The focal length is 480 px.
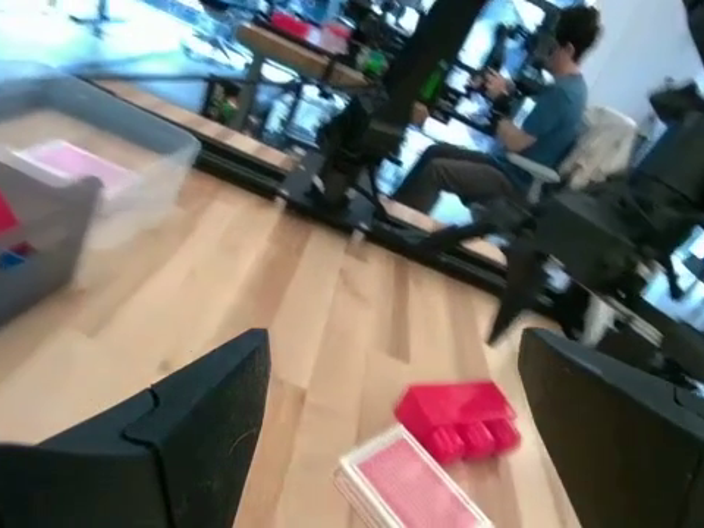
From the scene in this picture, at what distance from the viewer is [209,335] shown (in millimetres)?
372

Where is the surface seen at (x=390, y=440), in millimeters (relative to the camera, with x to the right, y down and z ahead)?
(27, 123, 329)

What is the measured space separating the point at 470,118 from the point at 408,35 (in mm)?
1445

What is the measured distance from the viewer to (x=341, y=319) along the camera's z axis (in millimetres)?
461

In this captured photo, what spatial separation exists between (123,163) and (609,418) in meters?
0.56

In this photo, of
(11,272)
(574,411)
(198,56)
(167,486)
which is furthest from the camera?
(198,56)

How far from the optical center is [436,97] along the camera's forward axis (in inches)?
71.48

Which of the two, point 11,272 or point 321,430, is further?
point 321,430

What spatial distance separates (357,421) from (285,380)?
0.207 ft

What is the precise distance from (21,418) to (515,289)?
1.062 feet

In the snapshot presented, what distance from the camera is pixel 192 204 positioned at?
53.1cm

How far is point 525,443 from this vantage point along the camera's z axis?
16.25 inches

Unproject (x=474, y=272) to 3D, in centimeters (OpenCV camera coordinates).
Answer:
(16.4, 1.1, 63.6)

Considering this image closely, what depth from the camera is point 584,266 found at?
0.28m

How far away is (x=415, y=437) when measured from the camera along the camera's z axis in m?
0.35

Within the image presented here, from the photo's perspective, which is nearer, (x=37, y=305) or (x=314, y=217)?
(x=37, y=305)

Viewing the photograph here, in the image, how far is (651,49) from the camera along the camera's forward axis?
325.9 centimetres

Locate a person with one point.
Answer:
(549, 101)
